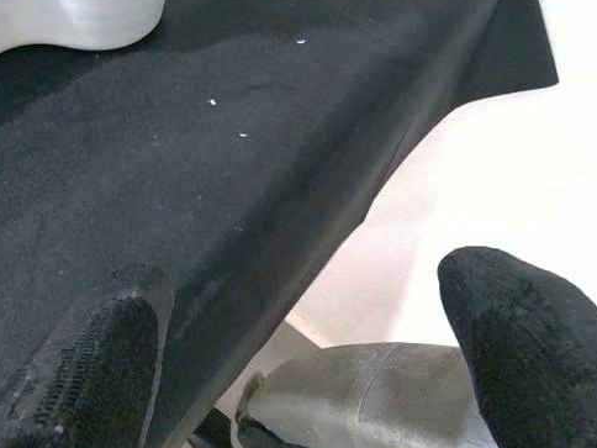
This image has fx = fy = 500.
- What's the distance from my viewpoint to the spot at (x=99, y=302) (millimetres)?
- 82mm
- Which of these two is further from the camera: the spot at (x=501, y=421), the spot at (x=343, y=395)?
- the spot at (x=343, y=395)
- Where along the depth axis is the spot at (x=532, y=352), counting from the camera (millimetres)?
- 74mm
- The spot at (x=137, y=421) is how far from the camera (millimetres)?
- 79mm
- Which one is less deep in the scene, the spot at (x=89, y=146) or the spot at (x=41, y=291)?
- the spot at (x=41, y=291)
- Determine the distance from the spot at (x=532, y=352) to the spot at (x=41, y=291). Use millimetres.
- 121mm
